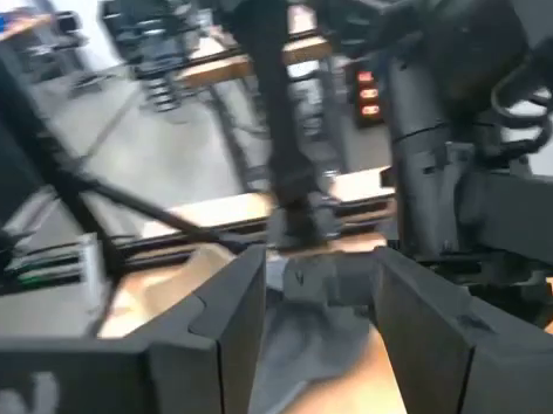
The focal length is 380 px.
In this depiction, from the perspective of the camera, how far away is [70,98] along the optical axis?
17.223 feet

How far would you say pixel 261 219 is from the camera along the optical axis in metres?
0.745

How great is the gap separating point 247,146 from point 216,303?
2642 millimetres

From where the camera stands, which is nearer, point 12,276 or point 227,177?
point 12,276

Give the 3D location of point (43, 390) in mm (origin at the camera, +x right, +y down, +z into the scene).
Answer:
(-22, 17, 36)

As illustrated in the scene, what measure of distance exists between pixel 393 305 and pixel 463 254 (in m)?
0.123

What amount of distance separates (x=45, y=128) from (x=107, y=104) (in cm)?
454.5

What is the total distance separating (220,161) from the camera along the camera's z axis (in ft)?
9.275

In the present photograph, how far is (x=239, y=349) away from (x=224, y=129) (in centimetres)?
220.2

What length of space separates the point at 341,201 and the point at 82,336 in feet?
1.657

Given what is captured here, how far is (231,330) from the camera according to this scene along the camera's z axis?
0.065m

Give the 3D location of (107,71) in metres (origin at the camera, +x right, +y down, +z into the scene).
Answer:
(-2.191, -1.754, 4.933)

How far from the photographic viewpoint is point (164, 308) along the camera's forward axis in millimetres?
627

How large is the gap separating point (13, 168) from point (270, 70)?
126.72 inches

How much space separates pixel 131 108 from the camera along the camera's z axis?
436.2 cm

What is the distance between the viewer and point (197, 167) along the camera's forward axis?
283.6 centimetres

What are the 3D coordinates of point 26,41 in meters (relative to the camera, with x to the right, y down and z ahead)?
(-2.976, -1.974, 4.528)

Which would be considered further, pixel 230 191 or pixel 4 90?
pixel 230 191

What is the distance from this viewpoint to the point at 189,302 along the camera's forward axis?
0.071 meters

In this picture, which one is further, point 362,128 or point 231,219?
point 362,128

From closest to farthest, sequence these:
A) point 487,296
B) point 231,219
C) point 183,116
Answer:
point 487,296
point 231,219
point 183,116

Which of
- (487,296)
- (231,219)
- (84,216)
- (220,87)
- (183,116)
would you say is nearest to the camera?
(487,296)

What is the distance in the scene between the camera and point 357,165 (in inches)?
91.73
